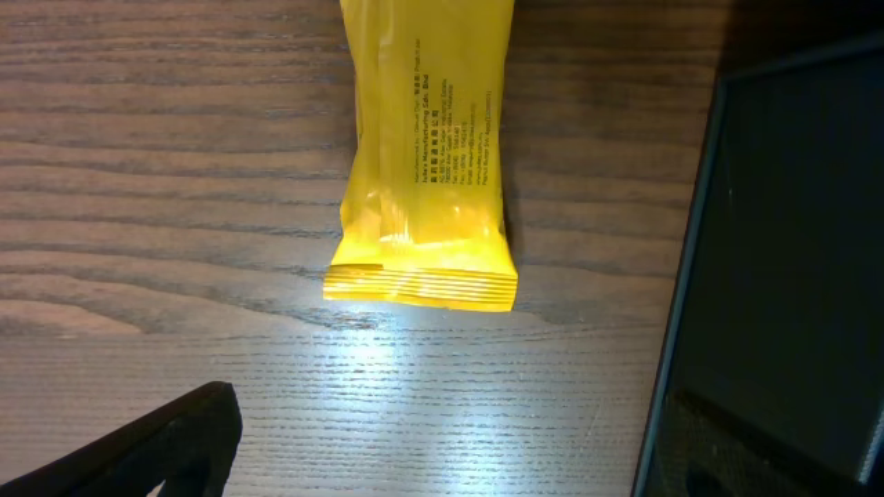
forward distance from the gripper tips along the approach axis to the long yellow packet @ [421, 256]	2 inches
